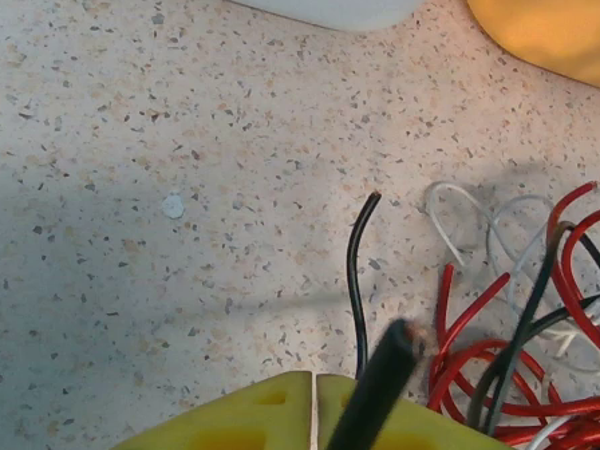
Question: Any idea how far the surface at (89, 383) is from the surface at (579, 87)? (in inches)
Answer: 9.7 inches.

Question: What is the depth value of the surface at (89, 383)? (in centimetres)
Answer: 14.7 centimetres.

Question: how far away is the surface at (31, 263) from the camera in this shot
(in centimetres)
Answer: 15.1 centimetres.

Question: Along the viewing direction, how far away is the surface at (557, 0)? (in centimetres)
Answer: 19.5 centimetres.

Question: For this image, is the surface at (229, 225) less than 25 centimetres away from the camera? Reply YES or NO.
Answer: YES.

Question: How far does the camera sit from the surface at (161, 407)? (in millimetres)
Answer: 151 millimetres.

